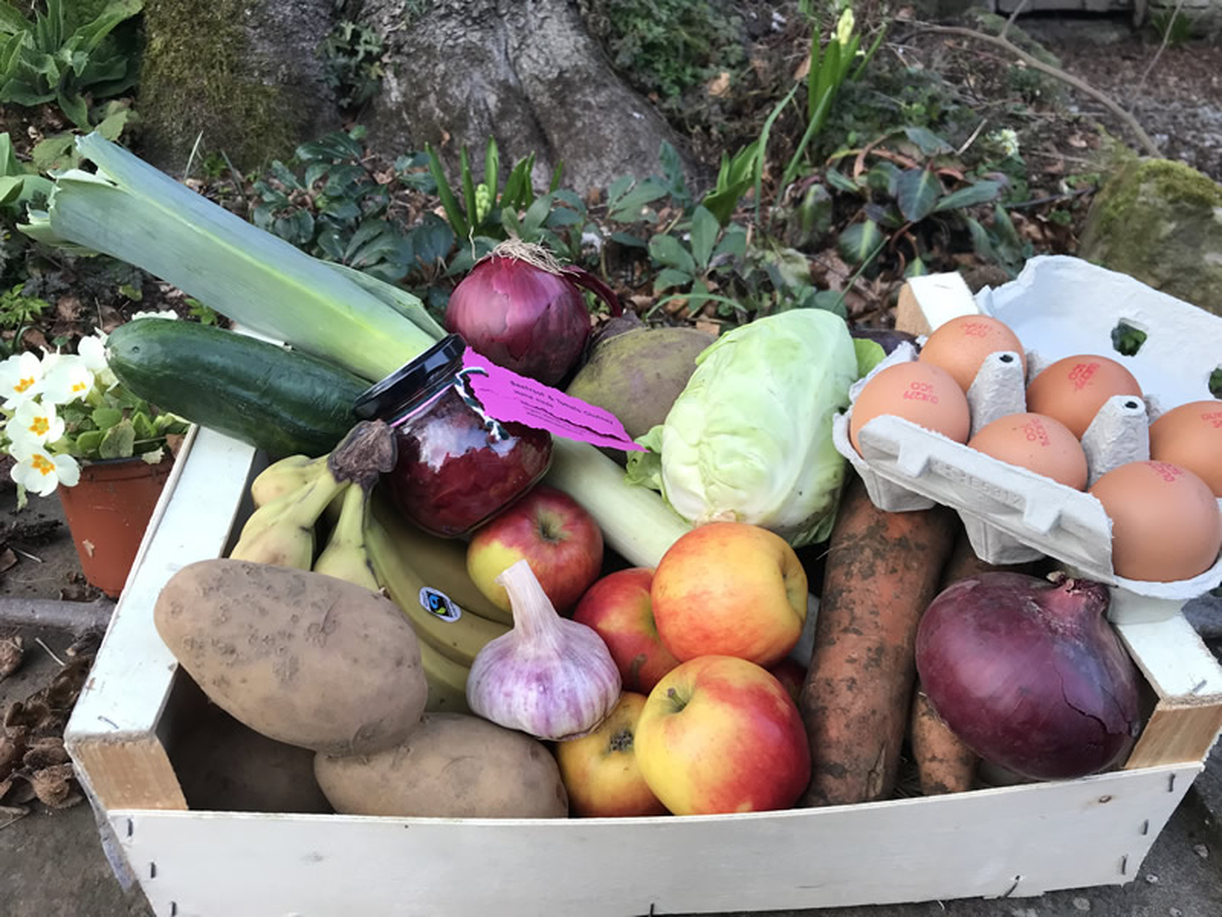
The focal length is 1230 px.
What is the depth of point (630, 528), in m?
0.622
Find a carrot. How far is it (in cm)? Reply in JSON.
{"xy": [869, 644], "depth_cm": 54.3}
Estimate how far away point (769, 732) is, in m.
0.498
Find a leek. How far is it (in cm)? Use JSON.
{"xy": [301, 307], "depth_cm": 61.1}
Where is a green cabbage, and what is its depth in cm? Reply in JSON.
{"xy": [759, 428], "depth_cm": 56.0}
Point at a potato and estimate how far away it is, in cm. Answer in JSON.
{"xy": [297, 654], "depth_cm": 46.6}
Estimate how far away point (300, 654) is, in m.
0.466
